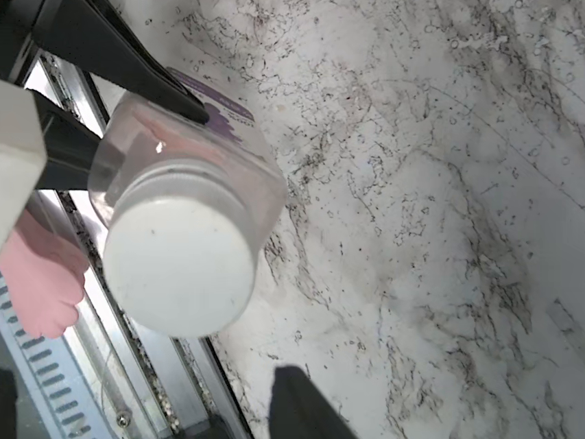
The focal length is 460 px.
Seen from the camera, the surface at (244,381) lies at a depth of 14.6 inches.
The depth of the surface at (404,156) is 14.0 inches.
Of the surface at (278,373) and the surface at (450,427), the one farther from the camera is the surface at (450,427).
Between the surface at (31,182) and the surface at (370,335), the one more in the foreground is the surface at (31,182).
The distance from the camera to the surface at (293,204) is 13.5 inches.
A string stretched from the surface at (244,381) to the surface at (278,373) would measure 11.1 inches.
A string stretched from the surface at (404,156) to the surface at (370,335) would measure 4.9 inches.
